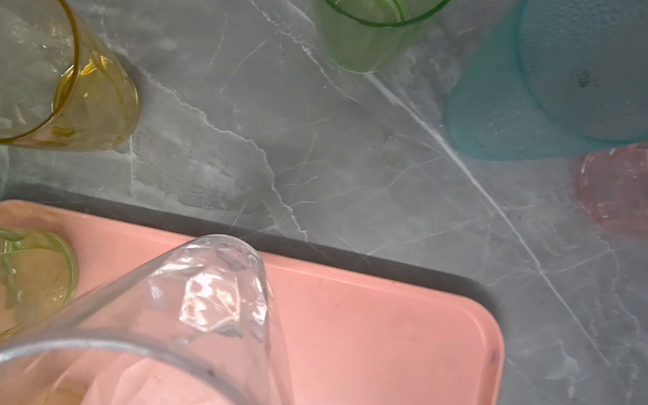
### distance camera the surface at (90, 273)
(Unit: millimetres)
roughly 259 mm

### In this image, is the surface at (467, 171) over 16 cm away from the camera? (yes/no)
yes

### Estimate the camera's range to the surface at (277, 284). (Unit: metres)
roughly 0.26 m

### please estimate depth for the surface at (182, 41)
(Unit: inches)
roughly 11 in

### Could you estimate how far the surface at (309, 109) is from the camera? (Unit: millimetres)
roughly 274 mm

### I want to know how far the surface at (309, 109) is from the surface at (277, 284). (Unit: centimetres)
roughly 12 cm

